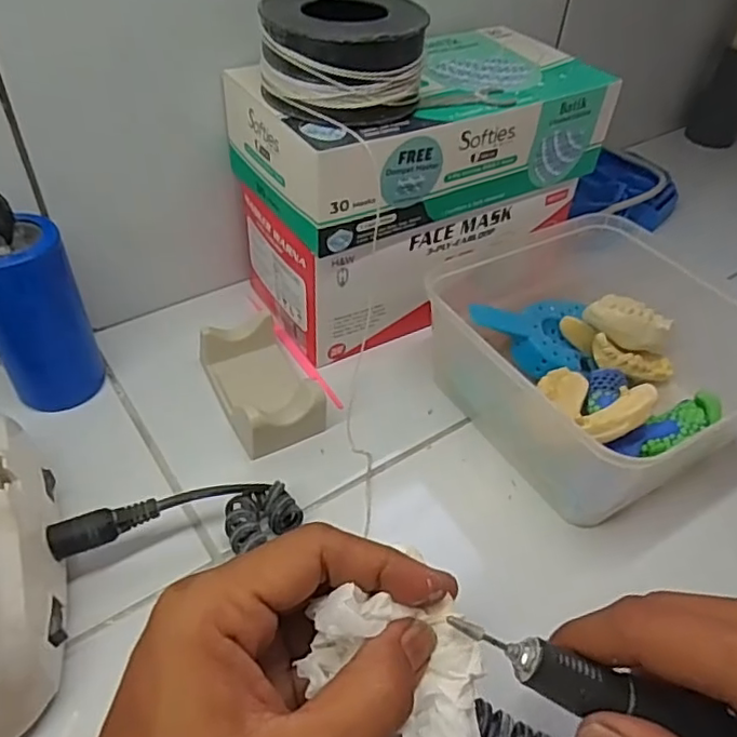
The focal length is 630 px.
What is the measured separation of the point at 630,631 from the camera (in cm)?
20.4

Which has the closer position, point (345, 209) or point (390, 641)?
point (390, 641)

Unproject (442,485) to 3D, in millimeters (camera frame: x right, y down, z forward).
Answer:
(40, 64, 341)

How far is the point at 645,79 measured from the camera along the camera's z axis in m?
0.665

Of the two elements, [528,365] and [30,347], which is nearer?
[30,347]

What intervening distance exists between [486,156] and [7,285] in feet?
0.857

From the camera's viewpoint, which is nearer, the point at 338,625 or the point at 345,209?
the point at 338,625

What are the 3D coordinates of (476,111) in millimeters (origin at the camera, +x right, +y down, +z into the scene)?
(57, -137, 335)

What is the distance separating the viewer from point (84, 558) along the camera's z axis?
11.53 inches

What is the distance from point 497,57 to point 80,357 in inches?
12.36

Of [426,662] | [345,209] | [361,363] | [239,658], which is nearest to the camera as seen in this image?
[239,658]

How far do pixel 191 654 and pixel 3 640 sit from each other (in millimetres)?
88

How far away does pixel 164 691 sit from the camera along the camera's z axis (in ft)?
0.608

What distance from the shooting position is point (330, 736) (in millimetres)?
185

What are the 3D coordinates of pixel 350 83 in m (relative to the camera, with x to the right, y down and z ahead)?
(-0.008, -0.135, 0.298)

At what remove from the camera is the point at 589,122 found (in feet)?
1.246

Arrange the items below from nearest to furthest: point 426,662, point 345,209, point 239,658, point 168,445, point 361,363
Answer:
point 239,658
point 426,662
point 345,209
point 168,445
point 361,363

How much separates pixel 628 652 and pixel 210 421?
24.7 centimetres

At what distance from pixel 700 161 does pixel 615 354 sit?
0.416 meters

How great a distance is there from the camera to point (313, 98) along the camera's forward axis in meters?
0.305

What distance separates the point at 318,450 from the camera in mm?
353

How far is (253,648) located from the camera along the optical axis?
0.664 ft

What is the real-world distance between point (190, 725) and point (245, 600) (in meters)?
0.037
